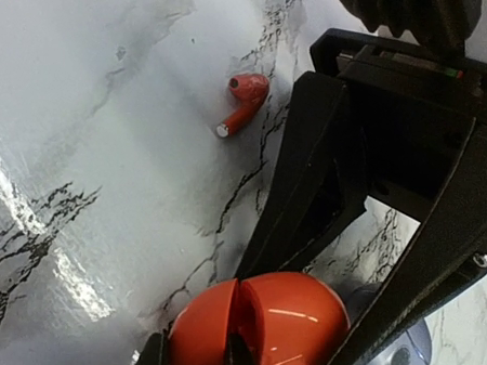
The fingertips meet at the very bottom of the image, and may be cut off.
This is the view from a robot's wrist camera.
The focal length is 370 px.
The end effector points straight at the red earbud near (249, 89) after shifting 2cm to the right and 5cm up.
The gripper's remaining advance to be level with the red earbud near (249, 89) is 8cm.
